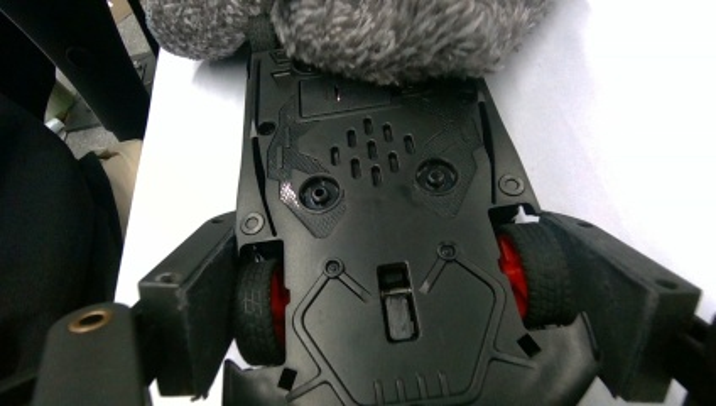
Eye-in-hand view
Input: Tell me which of the spot at (617, 205) and the spot at (341, 291) sits nearer to the lens.
a: the spot at (617, 205)
b: the spot at (341, 291)
Output: b
Input: In this photo, does the spot at (406, 356) lie less than 2 in from the point the shot was taken from?
a: No
b: Yes
Output: a
Input: Say the depth of the spot at (406, 58).
a: 3.6 in
b: 1.9 in
Output: a
Input: Check whether the distance from the camera to the spot at (247, 154) is below 8.2 in.
a: Yes
b: No
Output: a
Input: If I'm looking through this camera, how far away is the spot at (409, 200)?
a: 1.5 in
b: 2.9 in
Output: b
Input: Now find how far the spot at (409, 200) is from the spot at (404, 56).
a: 0.6 in
b: 1.5 in
c: 1.0 in
d: 2.4 in
Output: b
Input: What depth would a depth sensor at the camera report for the spot at (404, 56)?
a: 1.7 in
b: 3.6 in
c: 0.8 in
Output: b
